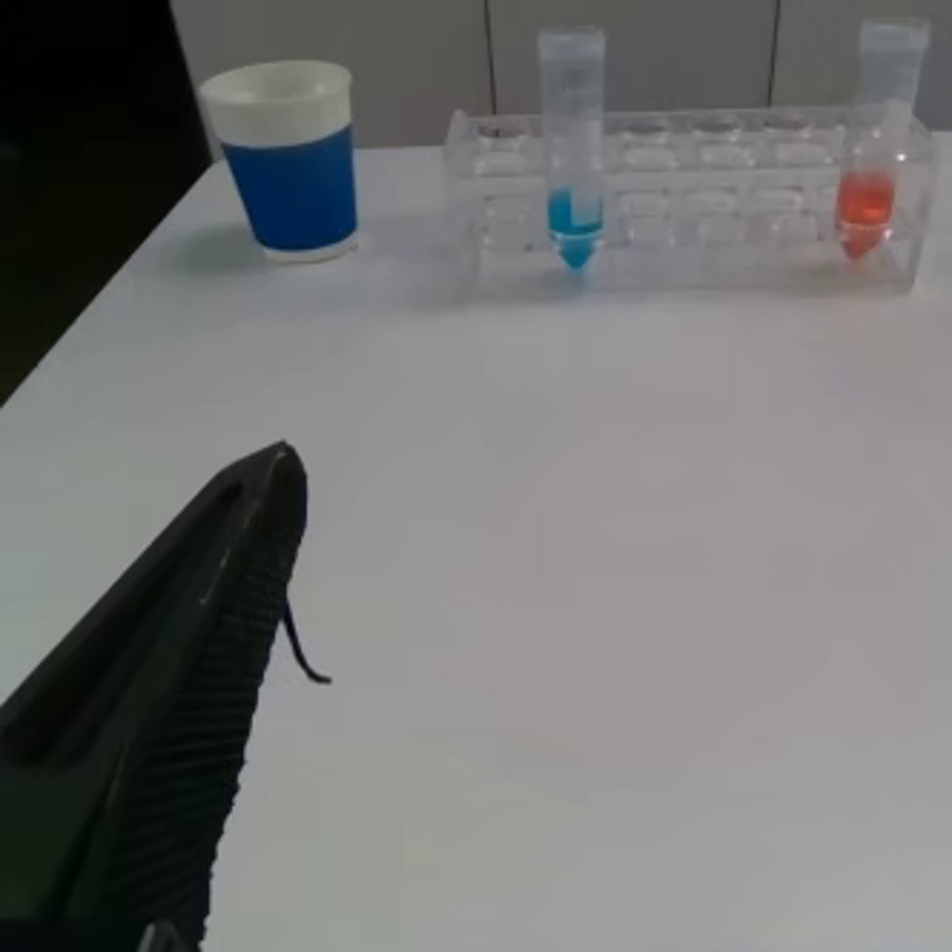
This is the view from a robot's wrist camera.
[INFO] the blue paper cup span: 107 mm
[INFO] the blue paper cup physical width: 62 mm
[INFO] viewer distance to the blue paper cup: 460 mm
